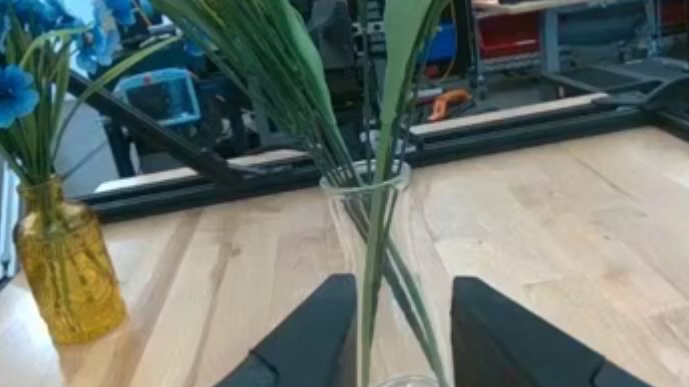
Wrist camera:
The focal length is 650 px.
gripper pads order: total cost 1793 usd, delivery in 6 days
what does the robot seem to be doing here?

handling a clear vase with green stems

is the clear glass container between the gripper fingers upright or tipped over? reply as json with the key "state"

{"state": "upright"}

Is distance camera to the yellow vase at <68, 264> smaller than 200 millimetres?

No.

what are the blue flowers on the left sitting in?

the blue flowers are in a yellow glass vase.

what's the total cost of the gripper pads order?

1793 usd

